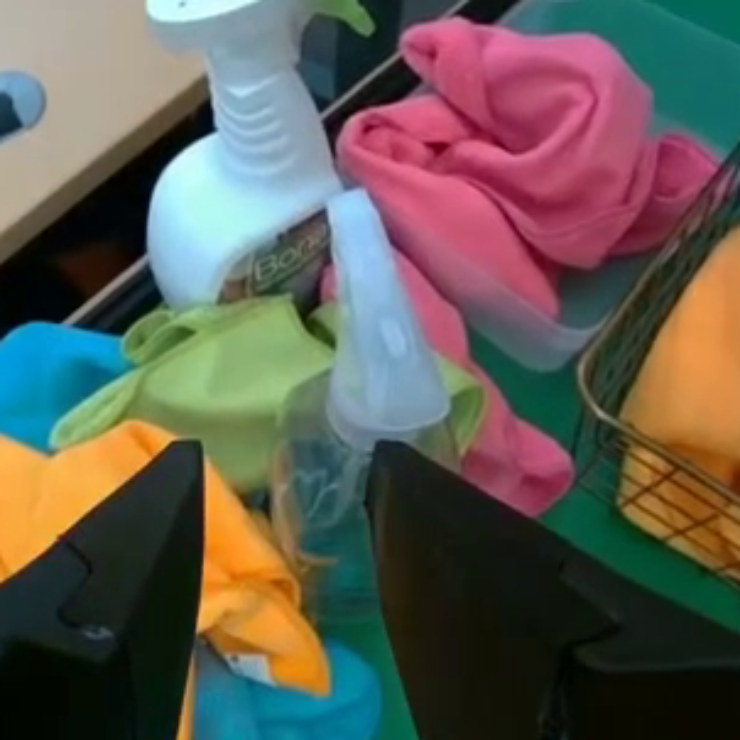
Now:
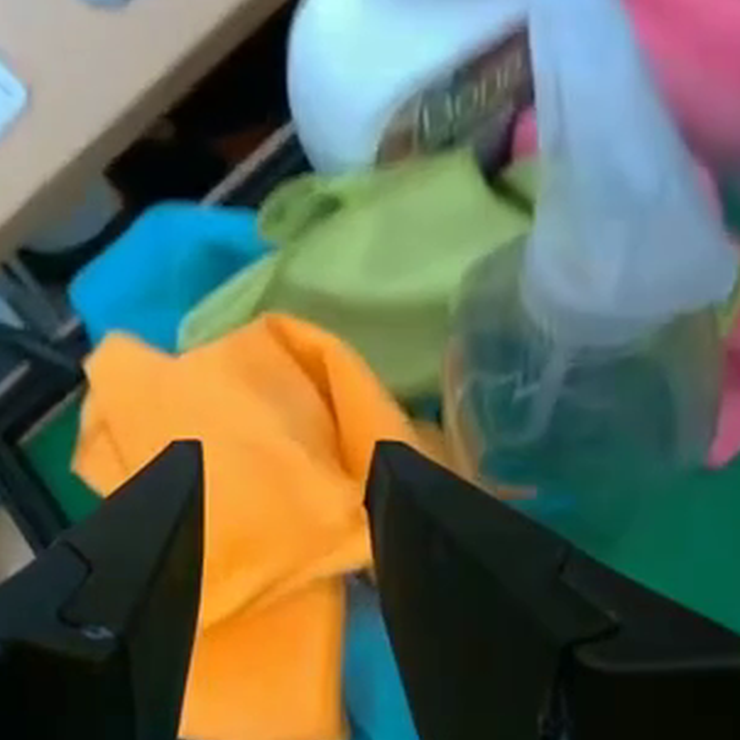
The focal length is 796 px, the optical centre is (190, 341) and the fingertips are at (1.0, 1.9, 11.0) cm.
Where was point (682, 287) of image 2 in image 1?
[418, 416]
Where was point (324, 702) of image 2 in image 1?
out of view
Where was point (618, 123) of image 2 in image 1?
[382, 305]
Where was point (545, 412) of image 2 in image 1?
[345, 502]
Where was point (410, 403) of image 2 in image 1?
[244, 495]
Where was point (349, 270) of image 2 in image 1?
[196, 387]
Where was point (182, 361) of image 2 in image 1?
[56, 459]
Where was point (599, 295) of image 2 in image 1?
[372, 415]
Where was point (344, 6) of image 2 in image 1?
[195, 176]
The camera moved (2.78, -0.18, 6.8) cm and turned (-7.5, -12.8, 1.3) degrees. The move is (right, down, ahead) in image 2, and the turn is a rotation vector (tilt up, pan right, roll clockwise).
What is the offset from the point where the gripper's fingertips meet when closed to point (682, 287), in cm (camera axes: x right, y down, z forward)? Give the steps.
Same point in image 1: (418, 416)
Lens distortion: small
Corrected for the turn = (418, 416) rotated by (7.5, 12.8, -1.3) degrees = (627, 305)
Parallax in x = 627 - 682 = -55 px
Pixels from centre = 627 - 190 = 437 px
Depth = (focal length · move right - pixels from centre · move ahead) / parallax = (796 · 2.78 - 437 · 6.8) / (-55) = (2212.88 - 2971.6) / (-55) = -758.72 / (-55) = 13.8 cm
Right of the camera = (x - centre x) · depth / focal length = (682 - 190) · 13.8 / 796 = 8.5 cm
Down from the camera = (y - centre y) · depth / focal length = (287 - 341) · 13.8 / 796 = -0.9 cm
Offset = (right, down, depth) - fingertips = (8.5, -0.9, 13.8) - (1.0, 1.9, 11.0) = (7.5, -2.8, 2.8) cm
Between the fingers? no
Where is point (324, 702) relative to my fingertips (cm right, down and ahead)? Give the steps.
Same point in image 1: out of view, so can't triangulate
Estimated depth ≈ 28.7 cm
Right of the camera = (x - centre x) · depth / focal length = (324 - 190) · 28.7 / 796 = 4.8 cm
Down from the camera = (y - centre y) · depth / focal length = (702 - 341) · 28.7 / 796 = 13.0 cm
Offset = (right, down, depth) - fingertips = (4.8, 13.0, 28.7) - (1.0, 1.9, 11.0) = (3.8, 11.1, 17.7) cm
Between the fingers? no
